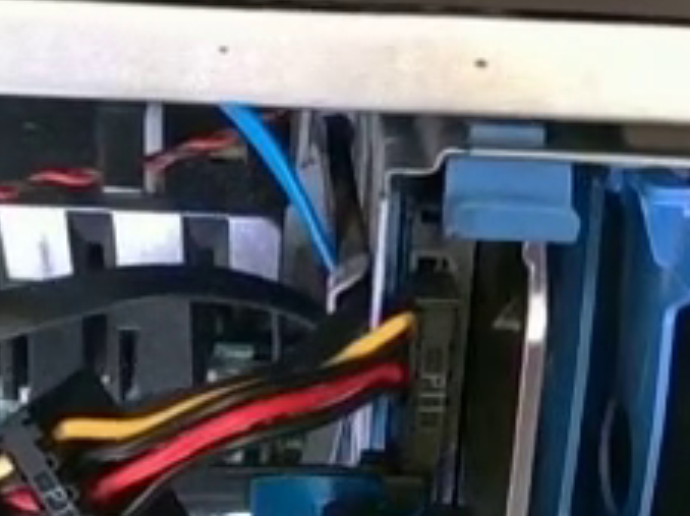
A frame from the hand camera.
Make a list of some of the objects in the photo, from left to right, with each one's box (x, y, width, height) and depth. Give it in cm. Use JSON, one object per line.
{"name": "blue flat cable", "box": [220, 104, 119, 168], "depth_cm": 19.1}
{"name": "blue plastic drive bracket", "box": [443, 122, 137, 122], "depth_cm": 14.9}

